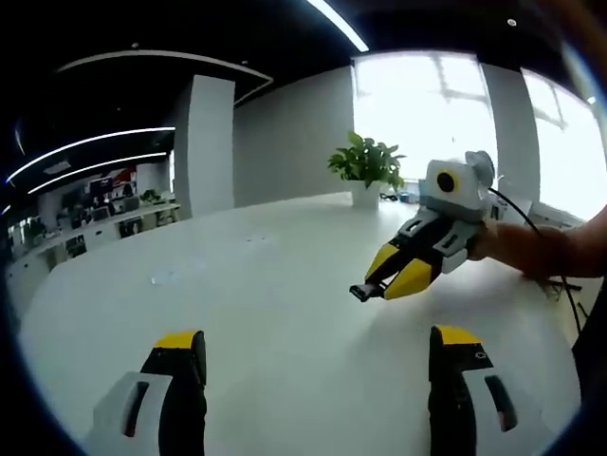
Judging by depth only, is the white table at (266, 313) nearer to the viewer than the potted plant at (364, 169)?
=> yes
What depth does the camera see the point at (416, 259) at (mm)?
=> 161 mm
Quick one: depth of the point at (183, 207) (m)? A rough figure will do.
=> 2.50 m
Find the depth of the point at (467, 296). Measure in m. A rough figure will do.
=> 0.20 m
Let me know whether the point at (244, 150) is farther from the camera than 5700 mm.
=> no
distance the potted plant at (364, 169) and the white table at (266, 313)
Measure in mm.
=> 783 mm
